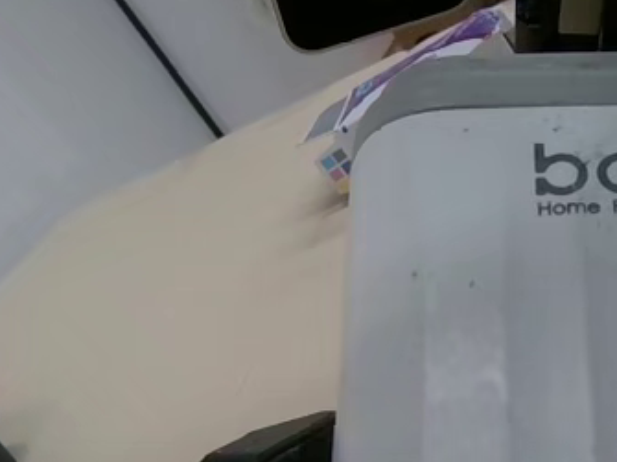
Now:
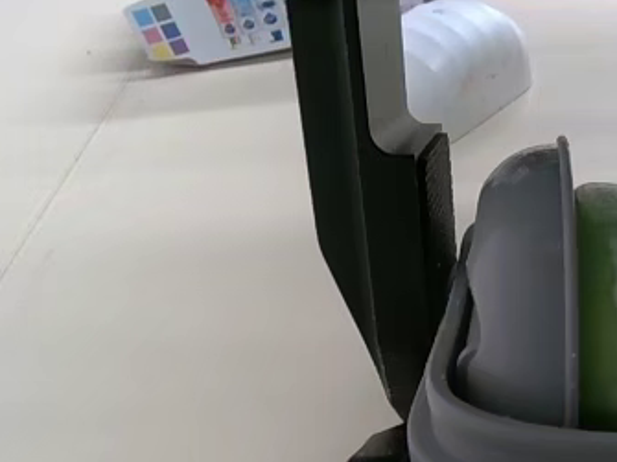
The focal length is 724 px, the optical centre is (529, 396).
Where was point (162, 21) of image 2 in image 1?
[341, 161]
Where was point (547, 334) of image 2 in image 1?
moved
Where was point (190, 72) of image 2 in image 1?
hidden
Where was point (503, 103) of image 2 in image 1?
hidden
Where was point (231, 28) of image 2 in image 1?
hidden
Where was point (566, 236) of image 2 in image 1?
moved
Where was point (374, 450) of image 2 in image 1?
on the gripper
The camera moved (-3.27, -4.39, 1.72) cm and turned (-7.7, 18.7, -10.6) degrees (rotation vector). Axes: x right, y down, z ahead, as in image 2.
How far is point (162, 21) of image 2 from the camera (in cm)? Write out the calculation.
Same point in image 1: (341, 161)
Lens distortion: too large to triangulate
Depth by eye ≈ 28.7 cm
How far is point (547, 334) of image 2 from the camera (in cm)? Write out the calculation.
Same point in image 1: it moved, so can't triangulate
Depth by eye ≈ 6.9 cm
